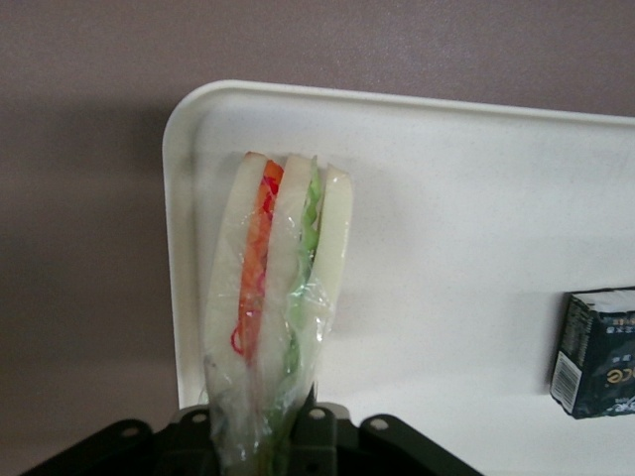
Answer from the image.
Which is nearer in depth, the sandwich at pixel <277, 279> or the point at <175, 362>? The sandwich at pixel <277, 279>
How far away from the viewer does the cream tray at pixel <475, 198> sit? (Unit: cm) 20.6 cm
What's the z-distance of the point at <144, 308> from the camera? (Unit: cm) 22.2 cm
How far is the cream tray at pixel <475, 198> to the sandwich at pixel <277, 279>? (Unit: cm) 13.0 cm
How far apart are the point at <144, 308> and the point at <175, 362> in real space, point to point? (Unit: cm) 4.0 cm
When you look at this photo, can you tell me which of the two, the point at <358, 65> or the point at <558, 294>, is positioned farther away from the camera that took it? The point at <558, 294>
At what distance from the camera does the point at <221, 111> appear? (Unit: cm) 18.5 cm
What depth does the camera see the point at <362, 163> at? (Unit: cm) 19.7 cm
